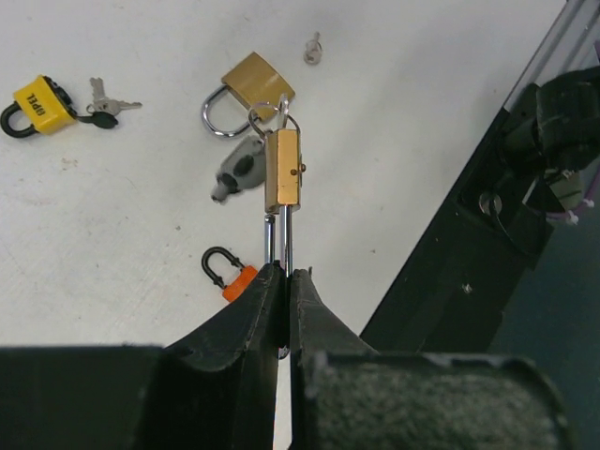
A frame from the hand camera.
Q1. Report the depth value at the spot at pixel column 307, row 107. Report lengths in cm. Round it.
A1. ~47 centimeters.

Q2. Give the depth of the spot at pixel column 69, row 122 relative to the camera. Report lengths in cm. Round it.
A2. ~40 centimeters.

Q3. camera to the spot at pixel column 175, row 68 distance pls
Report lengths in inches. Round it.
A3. ~18 inches.

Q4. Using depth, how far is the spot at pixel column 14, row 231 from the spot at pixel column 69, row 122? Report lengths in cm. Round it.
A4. ~12 centimeters.

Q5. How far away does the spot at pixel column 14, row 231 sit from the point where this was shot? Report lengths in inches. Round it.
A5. ~15 inches.

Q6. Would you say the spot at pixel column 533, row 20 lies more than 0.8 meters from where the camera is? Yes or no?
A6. No.

